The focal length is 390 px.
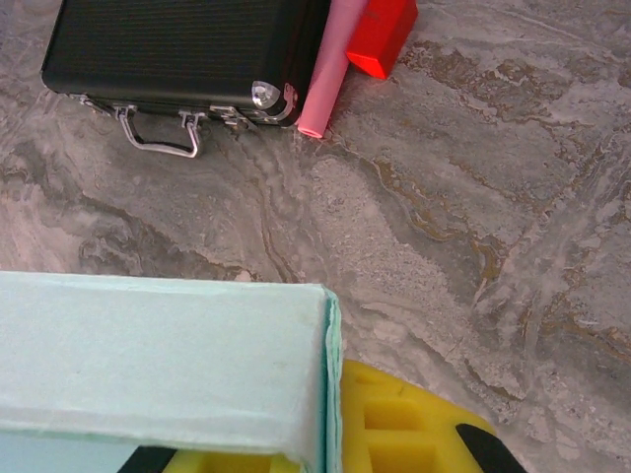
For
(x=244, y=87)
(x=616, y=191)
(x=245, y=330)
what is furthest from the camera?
(x=244, y=87)

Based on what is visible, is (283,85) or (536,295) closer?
(536,295)

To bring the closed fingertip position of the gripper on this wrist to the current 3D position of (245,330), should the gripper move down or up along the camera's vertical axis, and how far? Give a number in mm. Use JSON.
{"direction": "up", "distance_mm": 17}

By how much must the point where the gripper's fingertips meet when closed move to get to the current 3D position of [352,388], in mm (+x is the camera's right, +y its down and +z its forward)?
(6, -6, -18)

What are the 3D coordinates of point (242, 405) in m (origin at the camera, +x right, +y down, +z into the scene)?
(-0.012, 0.027, 0.061)

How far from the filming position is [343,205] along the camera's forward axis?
1.026ft

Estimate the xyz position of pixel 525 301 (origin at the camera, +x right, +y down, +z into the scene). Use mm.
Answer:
(137, 42, 251)

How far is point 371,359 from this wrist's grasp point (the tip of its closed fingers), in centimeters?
20.3

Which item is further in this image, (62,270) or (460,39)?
(62,270)

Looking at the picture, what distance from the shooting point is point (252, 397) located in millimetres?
62

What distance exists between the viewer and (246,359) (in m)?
0.068

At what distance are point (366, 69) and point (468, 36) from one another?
0.265 ft

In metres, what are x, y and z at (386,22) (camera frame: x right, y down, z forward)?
(0.053, -0.163, 0.289)

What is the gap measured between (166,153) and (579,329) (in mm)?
389

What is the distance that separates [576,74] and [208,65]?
0.270m

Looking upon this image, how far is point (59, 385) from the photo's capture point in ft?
0.219

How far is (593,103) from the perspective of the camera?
25.3 centimetres

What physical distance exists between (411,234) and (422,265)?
0.082 ft

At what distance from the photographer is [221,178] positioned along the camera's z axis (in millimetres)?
367

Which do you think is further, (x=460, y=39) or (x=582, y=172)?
(x=460, y=39)

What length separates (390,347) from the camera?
281 millimetres

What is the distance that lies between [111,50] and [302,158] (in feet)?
0.700

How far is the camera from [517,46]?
0.278 metres

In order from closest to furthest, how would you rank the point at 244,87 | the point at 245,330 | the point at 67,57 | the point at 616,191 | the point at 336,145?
the point at 245,330, the point at 616,191, the point at 244,87, the point at 336,145, the point at 67,57

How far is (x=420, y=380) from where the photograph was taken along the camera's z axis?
0.269 m

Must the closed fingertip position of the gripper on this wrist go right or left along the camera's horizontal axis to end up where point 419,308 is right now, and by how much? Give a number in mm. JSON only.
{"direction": "right", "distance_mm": 73}

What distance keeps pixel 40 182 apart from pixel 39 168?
0.066 feet
